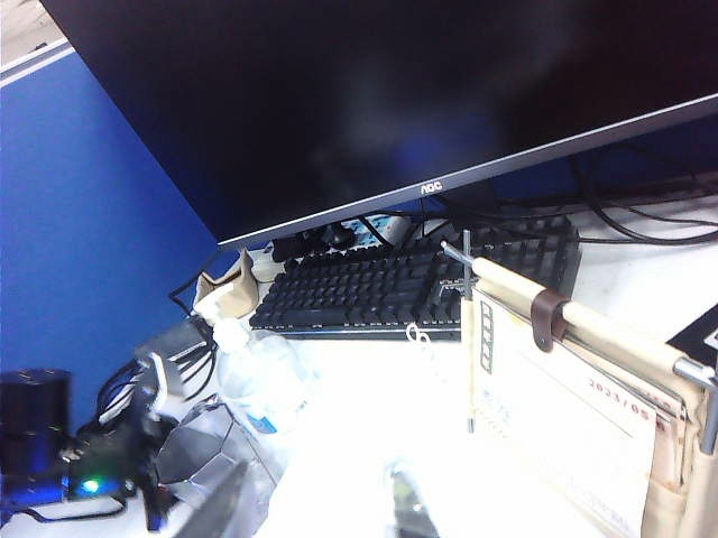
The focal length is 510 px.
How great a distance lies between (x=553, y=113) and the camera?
452mm

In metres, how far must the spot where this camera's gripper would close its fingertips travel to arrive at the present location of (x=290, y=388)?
0.45

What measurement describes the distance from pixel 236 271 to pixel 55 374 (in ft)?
1.52

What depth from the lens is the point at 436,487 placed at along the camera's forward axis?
41.7cm

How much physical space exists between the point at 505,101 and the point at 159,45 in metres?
0.34

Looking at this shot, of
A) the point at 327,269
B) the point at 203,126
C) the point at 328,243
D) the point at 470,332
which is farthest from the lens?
the point at 328,243

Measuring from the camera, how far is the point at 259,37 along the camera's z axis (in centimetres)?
47.8

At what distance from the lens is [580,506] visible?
333 millimetres

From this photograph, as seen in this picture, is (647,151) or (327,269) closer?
(647,151)

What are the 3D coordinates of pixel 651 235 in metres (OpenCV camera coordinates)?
(0.296, -0.033, 0.532)

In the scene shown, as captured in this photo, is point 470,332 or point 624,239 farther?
point 624,239

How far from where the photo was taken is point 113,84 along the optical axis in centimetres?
55.7

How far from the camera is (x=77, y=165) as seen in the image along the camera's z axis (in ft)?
2.55

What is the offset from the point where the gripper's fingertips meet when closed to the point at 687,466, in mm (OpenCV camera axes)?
(167, 61, 155)

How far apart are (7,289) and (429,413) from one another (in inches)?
23.07

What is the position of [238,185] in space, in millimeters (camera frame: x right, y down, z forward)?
(-151, -97, 604)

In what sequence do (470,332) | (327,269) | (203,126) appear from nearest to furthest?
(470,332), (203,126), (327,269)

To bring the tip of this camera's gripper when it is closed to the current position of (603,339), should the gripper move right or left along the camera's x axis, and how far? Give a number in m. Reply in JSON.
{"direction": "right", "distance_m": 0.137}

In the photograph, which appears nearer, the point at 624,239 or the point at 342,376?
the point at 624,239

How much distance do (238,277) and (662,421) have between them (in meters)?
0.75

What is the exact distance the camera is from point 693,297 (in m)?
0.45

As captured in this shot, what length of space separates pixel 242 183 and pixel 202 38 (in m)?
0.16

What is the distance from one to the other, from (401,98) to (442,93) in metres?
0.04

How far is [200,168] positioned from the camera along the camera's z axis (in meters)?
0.60

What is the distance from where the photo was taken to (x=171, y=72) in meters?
0.53

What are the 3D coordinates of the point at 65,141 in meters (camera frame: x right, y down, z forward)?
(-0.448, -0.188, 0.766)

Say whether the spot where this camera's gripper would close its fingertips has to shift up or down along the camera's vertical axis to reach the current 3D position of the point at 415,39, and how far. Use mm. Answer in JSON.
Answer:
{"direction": "up", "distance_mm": 234}
